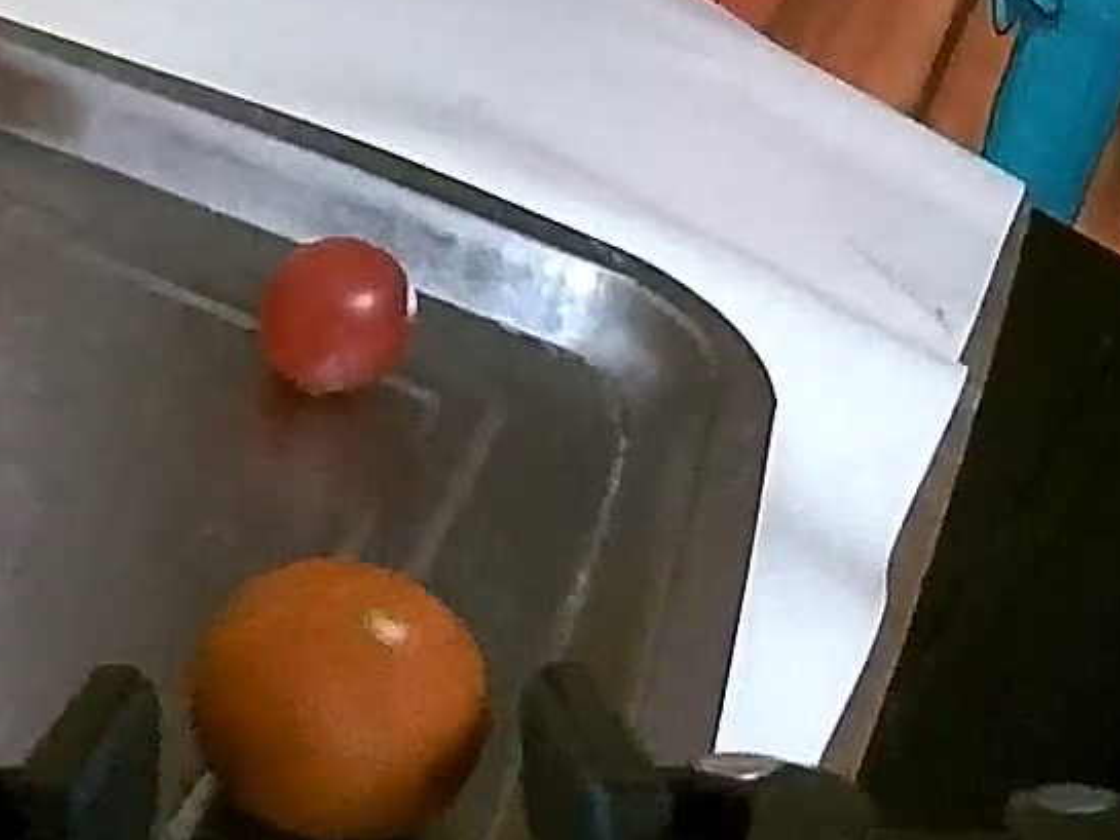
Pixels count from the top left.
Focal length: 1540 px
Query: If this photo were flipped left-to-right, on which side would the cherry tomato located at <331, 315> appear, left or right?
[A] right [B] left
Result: A
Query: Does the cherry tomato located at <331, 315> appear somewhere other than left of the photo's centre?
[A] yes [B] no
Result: B
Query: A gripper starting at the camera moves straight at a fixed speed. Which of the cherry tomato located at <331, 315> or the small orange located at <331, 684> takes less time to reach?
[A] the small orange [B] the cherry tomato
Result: A
